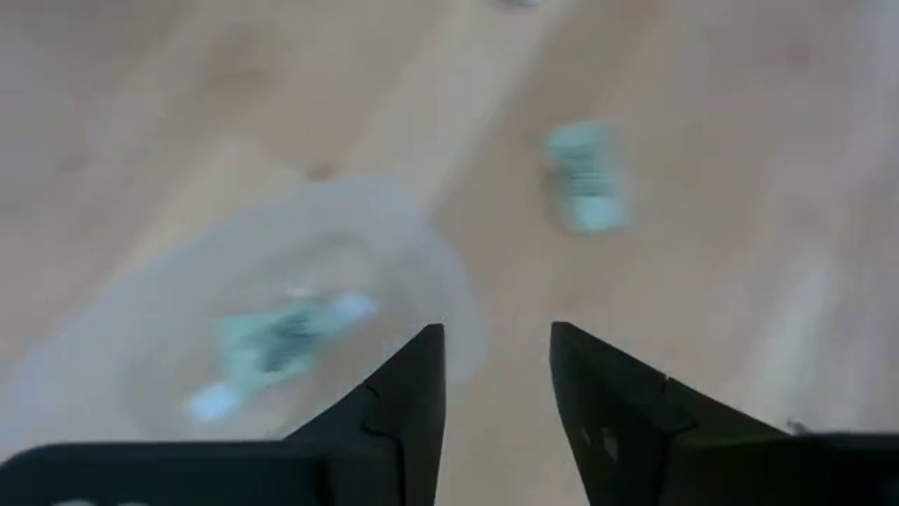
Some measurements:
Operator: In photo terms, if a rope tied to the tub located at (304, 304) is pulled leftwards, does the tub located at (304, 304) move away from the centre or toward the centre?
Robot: away from the centre
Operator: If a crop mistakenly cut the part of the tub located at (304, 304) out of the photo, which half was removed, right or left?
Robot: left
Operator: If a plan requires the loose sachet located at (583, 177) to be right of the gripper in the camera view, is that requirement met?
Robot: yes
